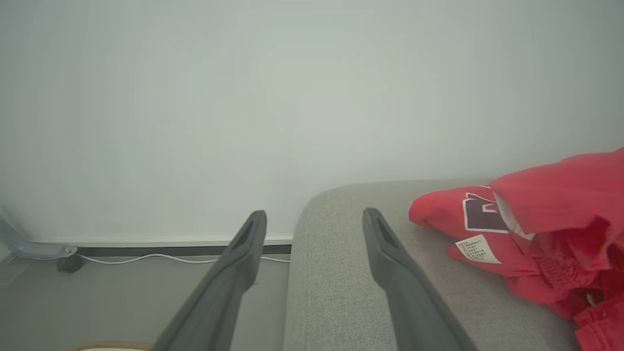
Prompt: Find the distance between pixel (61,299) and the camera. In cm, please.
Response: 67.3cm

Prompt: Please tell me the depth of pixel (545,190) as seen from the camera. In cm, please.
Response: 17.3cm

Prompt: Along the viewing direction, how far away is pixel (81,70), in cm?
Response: 47.7cm

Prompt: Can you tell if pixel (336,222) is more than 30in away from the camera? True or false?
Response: false

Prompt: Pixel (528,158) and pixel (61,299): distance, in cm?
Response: 136.7cm

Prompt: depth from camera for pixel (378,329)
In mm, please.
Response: 232mm

